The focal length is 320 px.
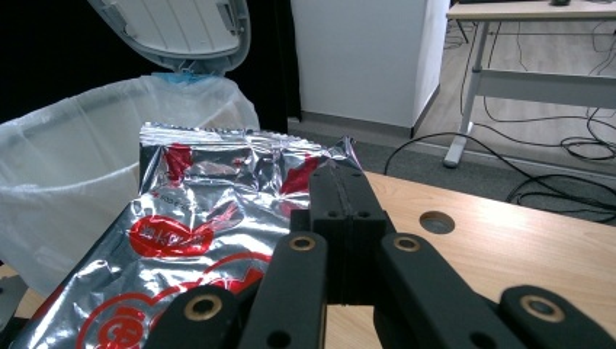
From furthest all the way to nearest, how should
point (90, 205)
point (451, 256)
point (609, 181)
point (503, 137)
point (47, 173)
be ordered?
1. point (503, 137)
2. point (609, 181)
3. point (451, 256)
4. point (47, 173)
5. point (90, 205)

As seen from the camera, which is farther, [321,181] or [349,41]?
[349,41]

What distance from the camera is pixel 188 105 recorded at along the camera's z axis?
0.343 meters

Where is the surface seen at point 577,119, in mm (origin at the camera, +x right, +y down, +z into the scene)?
(1628, -327, 1889)

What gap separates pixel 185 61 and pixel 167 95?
0.042 meters

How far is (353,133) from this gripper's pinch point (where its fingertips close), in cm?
195.3

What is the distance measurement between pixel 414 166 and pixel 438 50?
34.29 inches

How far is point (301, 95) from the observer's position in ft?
6.889

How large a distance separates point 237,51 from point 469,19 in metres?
1.252

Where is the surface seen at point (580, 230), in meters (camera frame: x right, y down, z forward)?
(0.374, 0.077, 0.429)

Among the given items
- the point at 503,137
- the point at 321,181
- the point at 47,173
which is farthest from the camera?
the point at 503,137

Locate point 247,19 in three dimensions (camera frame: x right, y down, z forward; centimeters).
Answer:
(-5.2, -13.4, 27.3)

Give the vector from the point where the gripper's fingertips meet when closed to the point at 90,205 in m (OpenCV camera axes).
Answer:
(-0.143, 0.013, 0.083)

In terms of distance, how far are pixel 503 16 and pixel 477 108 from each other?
106.5 centimetres

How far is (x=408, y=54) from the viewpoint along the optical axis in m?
1.638

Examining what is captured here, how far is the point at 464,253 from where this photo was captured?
16.35 inches

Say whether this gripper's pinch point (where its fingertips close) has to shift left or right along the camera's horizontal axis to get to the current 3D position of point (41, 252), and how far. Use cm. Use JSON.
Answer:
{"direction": "left", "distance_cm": 19.0}

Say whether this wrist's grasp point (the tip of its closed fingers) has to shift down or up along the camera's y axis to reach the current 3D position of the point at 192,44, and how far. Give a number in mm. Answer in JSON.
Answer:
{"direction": "up", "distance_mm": 142}

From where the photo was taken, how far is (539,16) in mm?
1101

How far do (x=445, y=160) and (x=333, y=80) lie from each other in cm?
80.2

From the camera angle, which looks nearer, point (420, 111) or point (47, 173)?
point (47, 173)

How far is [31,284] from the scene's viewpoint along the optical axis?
23.9 cm

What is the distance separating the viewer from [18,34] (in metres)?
0.814

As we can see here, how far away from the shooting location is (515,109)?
206.2 cm

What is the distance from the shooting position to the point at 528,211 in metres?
0.467

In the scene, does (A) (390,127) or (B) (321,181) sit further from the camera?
(A) (390,127)

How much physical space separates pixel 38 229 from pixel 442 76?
2.924 m
